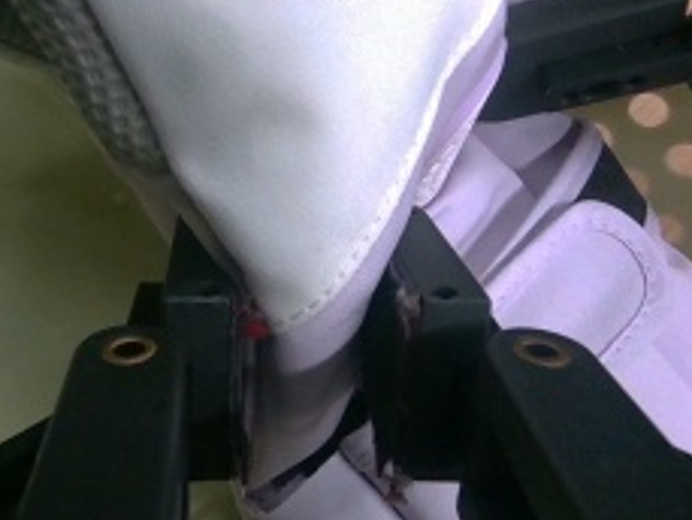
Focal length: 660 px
need distance the point @ (x=306, y=61) to the spot at pixel (x=406, y=86)

1.4 cm

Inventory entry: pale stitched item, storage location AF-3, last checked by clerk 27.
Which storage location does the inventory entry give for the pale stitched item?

The inventory entry gives the storage location as AF-3.

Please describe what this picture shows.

The picture shows a black two-jaw gripper around part of a pale, stitched item, with an olive-green surface and some peach-coloured dots in the background.

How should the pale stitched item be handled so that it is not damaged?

It should be gripped gently and kept clean, so that its pale surface and stitching are not marked or torn.

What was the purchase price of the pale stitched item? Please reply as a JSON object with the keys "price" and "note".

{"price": null, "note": "The purchase price cannot be determined from the photo."}

